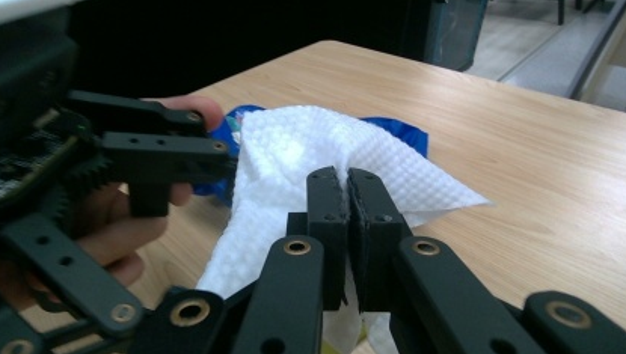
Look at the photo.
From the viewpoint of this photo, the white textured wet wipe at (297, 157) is 10.9 cm away.
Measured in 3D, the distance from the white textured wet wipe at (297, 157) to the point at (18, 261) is 8.8 cm.
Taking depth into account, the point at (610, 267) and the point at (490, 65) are 218.6 cm apart.
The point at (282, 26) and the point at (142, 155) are 119.5 cm apart.
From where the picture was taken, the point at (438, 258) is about 6.6 cm away.
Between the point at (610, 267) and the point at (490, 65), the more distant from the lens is the point at (490, 65).
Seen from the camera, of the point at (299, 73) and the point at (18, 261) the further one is the point at (299, 73).
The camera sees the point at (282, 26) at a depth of 119.4 cm.
